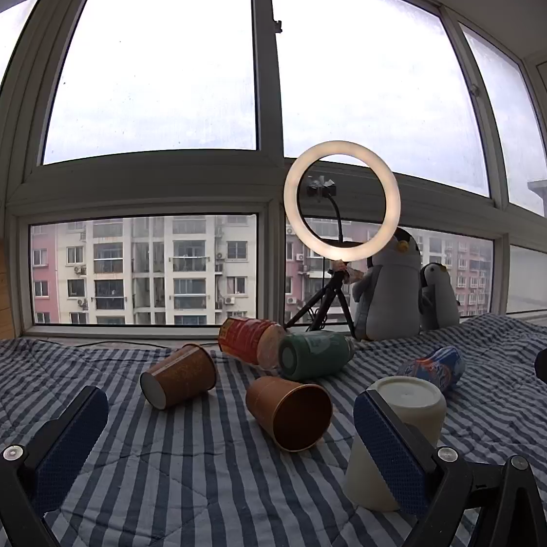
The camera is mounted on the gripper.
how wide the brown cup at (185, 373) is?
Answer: Approximately 60 mm.
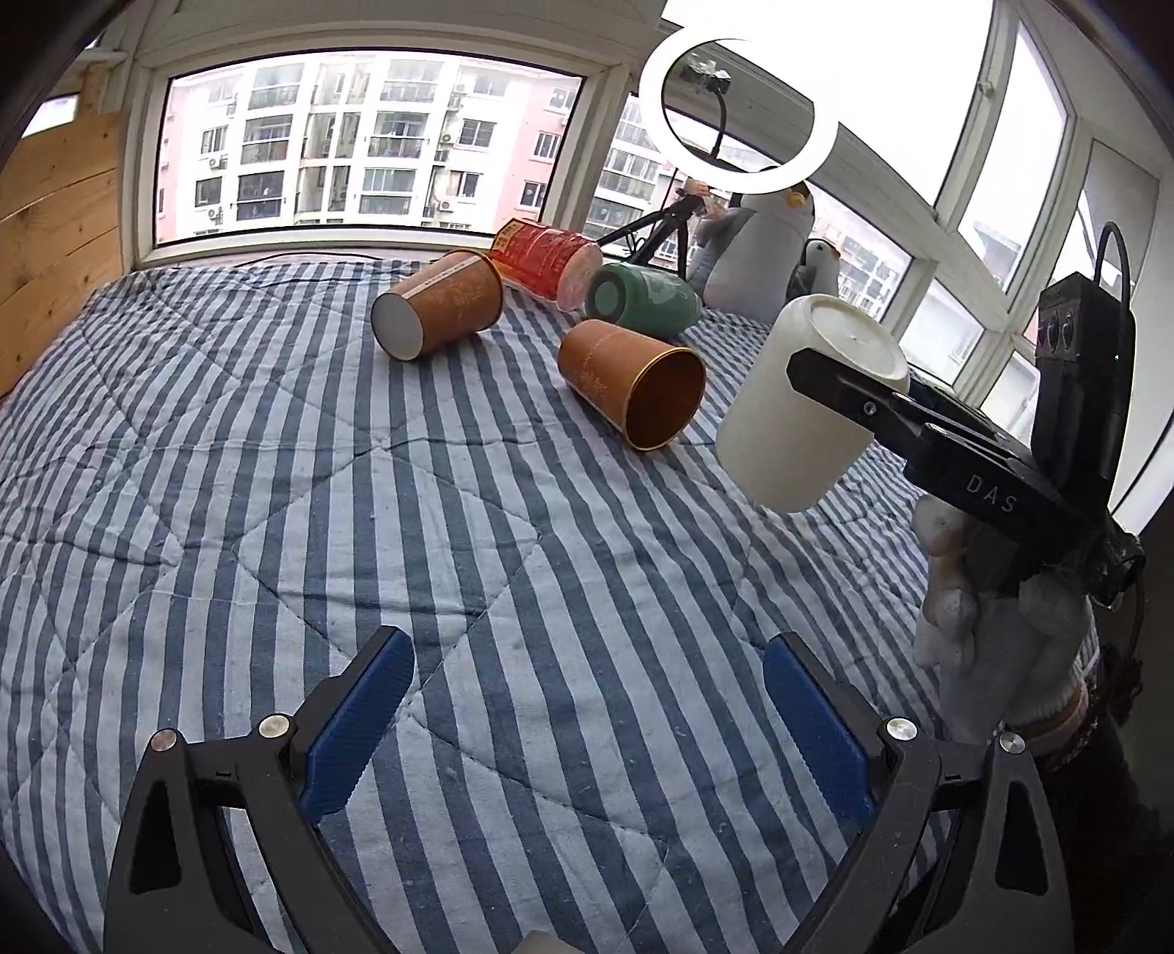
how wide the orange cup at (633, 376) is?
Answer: Approximately 59 mm.
